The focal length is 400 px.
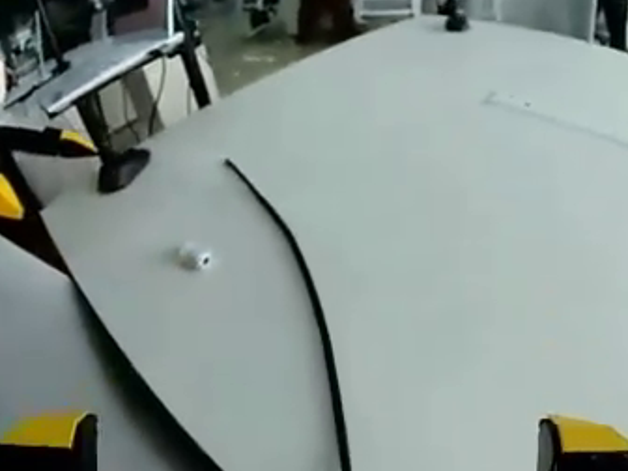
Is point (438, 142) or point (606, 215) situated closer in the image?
point (606, 215)

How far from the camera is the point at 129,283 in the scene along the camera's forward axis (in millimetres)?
362

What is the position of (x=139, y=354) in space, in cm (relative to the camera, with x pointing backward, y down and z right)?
(-29.5, 9.9, -14.4)

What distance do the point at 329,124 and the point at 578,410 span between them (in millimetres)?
469

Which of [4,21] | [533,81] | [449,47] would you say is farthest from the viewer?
[4,21]

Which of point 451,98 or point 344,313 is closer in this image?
point 344,313

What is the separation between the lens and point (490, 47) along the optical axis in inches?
30.17

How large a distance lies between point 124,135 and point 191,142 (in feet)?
7.284

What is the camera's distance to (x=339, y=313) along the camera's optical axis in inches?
11.76

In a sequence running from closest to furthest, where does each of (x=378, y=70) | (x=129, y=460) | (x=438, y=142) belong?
(x=129, y=460), (x=438, y=142), (x=378, y=70)

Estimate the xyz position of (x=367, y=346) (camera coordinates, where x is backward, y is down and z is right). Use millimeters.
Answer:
(-272, 79, 38)

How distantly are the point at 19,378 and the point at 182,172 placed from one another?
357 mm

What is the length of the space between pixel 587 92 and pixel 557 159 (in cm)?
28.4

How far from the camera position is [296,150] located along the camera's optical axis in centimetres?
50.4

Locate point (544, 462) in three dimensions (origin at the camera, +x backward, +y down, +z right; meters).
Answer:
(-0.081, 0.062, 0.063)

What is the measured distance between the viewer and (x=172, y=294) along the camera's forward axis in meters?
0.342

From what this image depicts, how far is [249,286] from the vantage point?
33.5 cm

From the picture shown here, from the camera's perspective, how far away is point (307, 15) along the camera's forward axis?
11.157 ft

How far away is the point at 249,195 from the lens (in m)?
0.442

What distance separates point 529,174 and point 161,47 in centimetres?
57.6

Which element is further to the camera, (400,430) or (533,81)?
(533,81)

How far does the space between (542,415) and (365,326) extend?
145 millimetres

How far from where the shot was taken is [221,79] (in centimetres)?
316.7
